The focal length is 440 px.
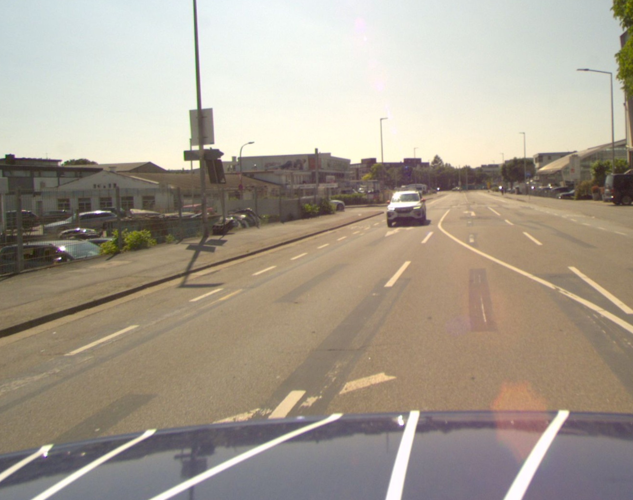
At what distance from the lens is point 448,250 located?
11031mm

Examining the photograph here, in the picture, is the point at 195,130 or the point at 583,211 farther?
the point at 583,211

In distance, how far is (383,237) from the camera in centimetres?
1511

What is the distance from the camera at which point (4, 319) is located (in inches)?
300

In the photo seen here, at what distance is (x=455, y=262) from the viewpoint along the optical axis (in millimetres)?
9190

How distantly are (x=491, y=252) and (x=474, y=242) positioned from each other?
1764 mm

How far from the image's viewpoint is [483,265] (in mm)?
8576

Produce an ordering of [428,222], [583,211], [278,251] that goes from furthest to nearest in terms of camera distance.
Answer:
1. [583,211]
2. [428,222]
3. [278,251]

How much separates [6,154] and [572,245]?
89156 millimetres

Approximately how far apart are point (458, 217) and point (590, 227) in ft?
23.1

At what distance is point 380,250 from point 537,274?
5.06 meters

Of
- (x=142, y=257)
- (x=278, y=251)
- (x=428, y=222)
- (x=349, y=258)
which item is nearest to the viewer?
(x=349, y=258)

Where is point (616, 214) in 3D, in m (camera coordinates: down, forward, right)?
(-1.61, 19.36, 15.02)

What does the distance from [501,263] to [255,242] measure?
8.83 m

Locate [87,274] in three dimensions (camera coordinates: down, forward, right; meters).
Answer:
(0.43, 10.65, -4.54)

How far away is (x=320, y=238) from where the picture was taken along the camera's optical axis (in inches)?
665

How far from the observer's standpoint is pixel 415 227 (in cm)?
1789

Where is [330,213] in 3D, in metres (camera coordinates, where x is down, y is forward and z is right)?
(-2.38, 28.65, 1.12)

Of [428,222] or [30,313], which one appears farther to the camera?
[428,222]

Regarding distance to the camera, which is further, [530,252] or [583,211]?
[583,211]

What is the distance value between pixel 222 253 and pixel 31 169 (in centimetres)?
7303

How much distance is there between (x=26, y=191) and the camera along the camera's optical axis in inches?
2926

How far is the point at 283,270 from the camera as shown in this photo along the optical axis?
1041cm
